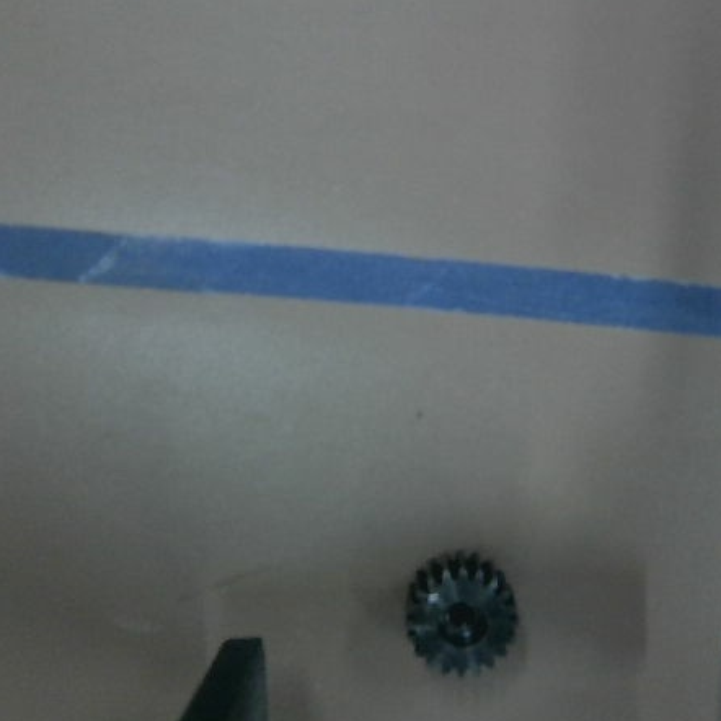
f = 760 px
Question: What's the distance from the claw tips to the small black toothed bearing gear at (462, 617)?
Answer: The gap from the gripper tips to the small black toothed bearing gear at (462, 617) is around 1.6 cm.

